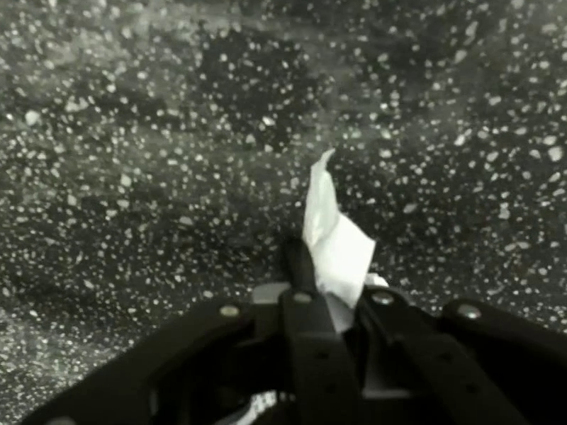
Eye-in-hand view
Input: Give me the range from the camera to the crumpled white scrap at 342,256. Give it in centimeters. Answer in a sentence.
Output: The crumpled white scrap at 342,256 sits 15.0 centimeters from the camera.
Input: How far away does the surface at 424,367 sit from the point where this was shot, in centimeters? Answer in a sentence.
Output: From where the picture was taken, the surface at 424,367 is about 10.1 centimeters away.
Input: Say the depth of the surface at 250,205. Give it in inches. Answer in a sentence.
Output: From where the picture was taken, the surface at 250,205 is about 6.5 inches away.
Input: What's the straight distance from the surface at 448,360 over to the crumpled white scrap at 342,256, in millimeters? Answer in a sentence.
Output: Measured point to point, the surface at 448,360 and the crumpled white scrap at 342,256 are 52 millimeters apart.
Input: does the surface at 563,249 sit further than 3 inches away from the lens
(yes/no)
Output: Yes
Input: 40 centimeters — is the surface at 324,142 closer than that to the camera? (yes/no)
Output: Yes
